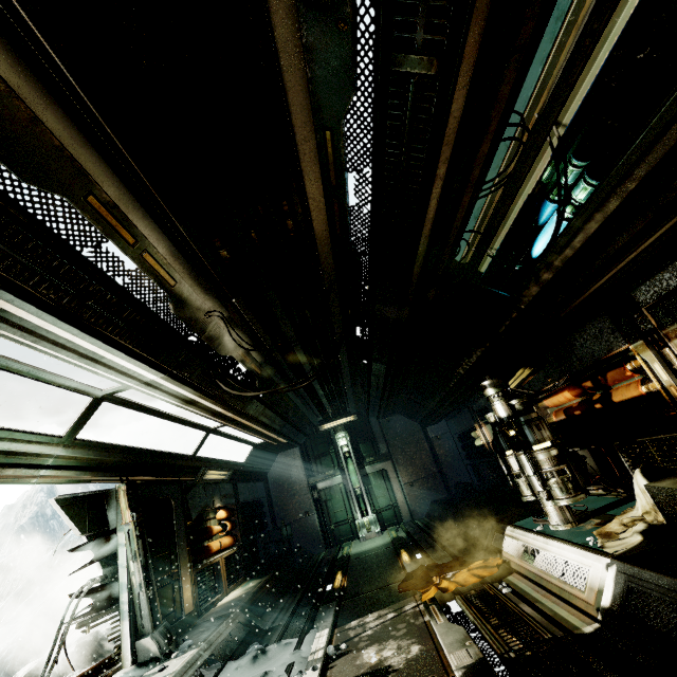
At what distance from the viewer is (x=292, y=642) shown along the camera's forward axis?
5.32 meters

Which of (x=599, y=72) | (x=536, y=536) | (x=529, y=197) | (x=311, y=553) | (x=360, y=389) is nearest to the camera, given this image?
(x=599, y=72)

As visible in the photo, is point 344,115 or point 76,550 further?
point 76,550

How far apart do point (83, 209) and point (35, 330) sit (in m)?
1.28

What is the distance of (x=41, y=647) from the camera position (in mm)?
13156

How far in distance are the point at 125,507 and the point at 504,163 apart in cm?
759

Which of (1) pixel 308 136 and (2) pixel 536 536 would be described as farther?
(2) pixel 536 536

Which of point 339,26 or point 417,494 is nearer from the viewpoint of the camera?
point 339,26

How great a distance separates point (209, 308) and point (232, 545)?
7.99 m

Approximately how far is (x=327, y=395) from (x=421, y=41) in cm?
971

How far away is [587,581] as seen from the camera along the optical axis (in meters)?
3.77

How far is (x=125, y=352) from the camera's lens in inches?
156

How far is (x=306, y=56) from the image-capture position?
2404 mm

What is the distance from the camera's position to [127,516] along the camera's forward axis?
5.62 m

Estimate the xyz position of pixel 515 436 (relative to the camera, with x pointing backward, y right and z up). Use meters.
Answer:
(-5.18, 2.71, -1.50)

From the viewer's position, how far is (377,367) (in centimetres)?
823

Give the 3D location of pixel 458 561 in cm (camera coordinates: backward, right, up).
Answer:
(-645, 229, -424)

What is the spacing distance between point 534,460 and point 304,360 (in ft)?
16.8

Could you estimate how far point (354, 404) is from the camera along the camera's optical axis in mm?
13422

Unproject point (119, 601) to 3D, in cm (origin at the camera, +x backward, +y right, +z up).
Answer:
(-559, -363, -434)

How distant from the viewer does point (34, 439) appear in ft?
13.4

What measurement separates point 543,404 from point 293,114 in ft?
24.2

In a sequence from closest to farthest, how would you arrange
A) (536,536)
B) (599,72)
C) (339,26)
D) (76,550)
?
1. (339,26)
2. (599,72)
3. (536,536)
4. (76,550)
